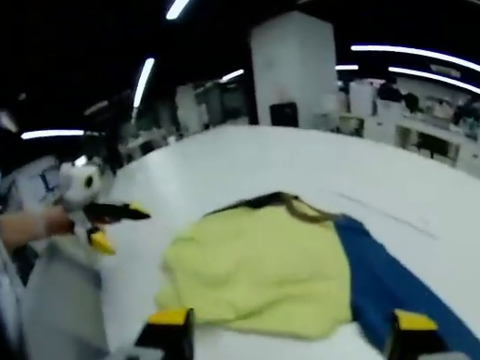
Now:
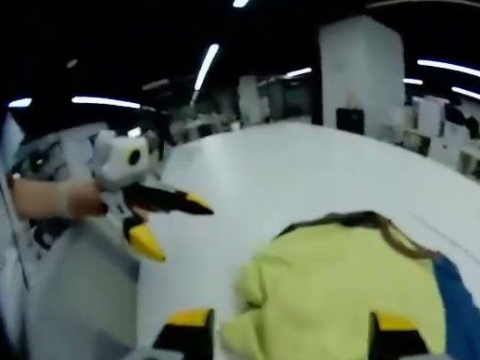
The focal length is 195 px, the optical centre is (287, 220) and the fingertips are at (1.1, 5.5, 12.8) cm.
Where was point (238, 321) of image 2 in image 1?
[164, 292]
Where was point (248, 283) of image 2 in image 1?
[168, 262]
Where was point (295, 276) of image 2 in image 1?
[206, 253]
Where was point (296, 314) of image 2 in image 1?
[210, 280]
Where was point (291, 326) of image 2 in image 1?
[205, 289]
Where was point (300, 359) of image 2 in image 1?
[211, 311]
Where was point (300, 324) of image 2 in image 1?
[213, 287]
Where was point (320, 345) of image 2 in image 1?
[230, 301]
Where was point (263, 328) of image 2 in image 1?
[181, 294]
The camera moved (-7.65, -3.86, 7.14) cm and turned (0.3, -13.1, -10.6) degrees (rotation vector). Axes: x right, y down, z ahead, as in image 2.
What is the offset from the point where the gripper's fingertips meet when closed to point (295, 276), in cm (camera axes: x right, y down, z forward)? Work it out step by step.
Same point in image 1: (206, 253)
Lens distortion: too large to triangulate
Estimated depth ≈ 21.7 cm
Right of the camera ≈ 0.9 cm
Down from the camera ≈ 6.5 cm
From the fingertips = (right, down, depth) − fingertips = (0.9, 6.5, 21.7) − (1.1, 5.5, 12.8) = (-0.2, 1.0, 8.9) cm
Would the fingertips close on that exact spot? no
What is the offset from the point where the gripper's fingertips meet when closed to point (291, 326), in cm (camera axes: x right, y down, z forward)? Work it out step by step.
Same point in image 1: (205, 289)
Lens distortion: too large to triangulate
Estimated depth ≈ 16.8 cm
Right of the camera ≈ 0.4 cm
Down from the camera ≈ 10.1 cm
From the fingertips = (right, down, depth) − fingertips = (0.4, 10.1, 16.8) − (1.1, 5.5, 12.8) = (-0.7, 4.6, 4.0) cm
Would the fingertips close on that exact spot? no
